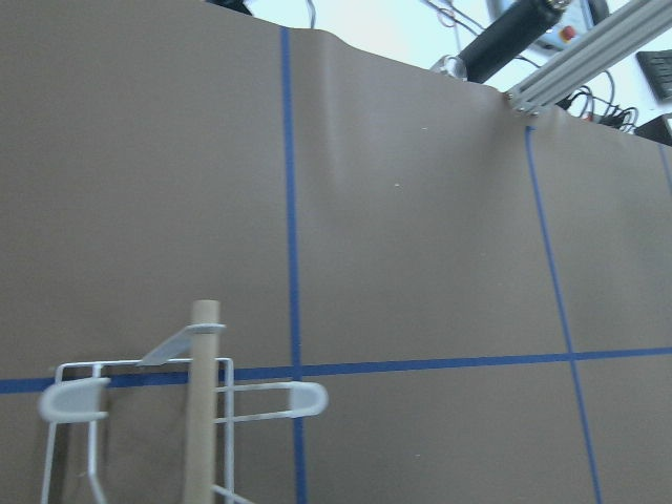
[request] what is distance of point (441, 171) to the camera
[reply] around 72.5 centimeters
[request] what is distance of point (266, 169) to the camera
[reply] around 56.7 centimeters
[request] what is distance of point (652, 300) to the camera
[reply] around 86.1 centimeters
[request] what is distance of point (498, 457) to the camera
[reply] around 62.5 centimeters
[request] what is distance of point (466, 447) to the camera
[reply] around 60.3 centimeters
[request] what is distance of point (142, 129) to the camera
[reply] around 49.7 centimeters
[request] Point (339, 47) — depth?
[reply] around 66.5 centimeters
